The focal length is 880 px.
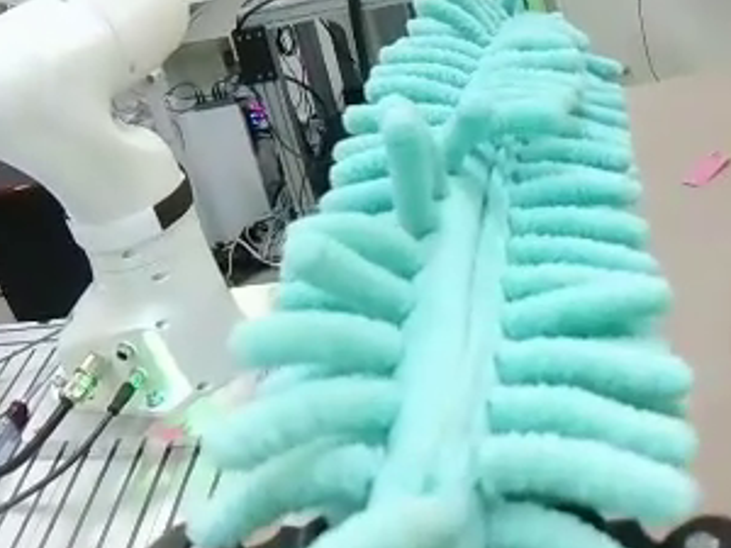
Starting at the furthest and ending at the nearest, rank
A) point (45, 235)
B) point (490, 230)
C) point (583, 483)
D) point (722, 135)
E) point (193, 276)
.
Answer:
1. point (45, 235)
2. point (193, 276)
3. point (722, 135)
4. point (490, 230)
5. point (583, 483)

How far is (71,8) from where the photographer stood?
67.0cm

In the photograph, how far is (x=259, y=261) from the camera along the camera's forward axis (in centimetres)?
250.1

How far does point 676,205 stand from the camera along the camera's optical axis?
66.7 cm

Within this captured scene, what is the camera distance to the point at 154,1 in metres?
0.73

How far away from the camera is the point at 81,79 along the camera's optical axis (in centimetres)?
66.1

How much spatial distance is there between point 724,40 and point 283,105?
6.515ft

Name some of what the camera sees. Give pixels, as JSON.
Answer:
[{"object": "duster", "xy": [473, 312]}]

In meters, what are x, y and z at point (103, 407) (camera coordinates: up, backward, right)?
(-0.132, -0.824, -0.254)

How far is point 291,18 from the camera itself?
6.845 feet

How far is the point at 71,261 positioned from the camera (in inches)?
89.16

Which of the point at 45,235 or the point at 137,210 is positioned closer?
the point at 137,210

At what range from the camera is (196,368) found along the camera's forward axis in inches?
32.39

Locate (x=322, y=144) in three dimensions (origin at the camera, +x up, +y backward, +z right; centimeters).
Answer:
(35.7, -242.9, -12.1)

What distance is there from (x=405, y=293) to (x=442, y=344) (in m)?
0.01

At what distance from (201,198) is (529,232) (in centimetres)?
248.7

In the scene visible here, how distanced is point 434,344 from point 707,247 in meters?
0.56

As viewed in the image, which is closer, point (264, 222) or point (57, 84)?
point (57, 84)
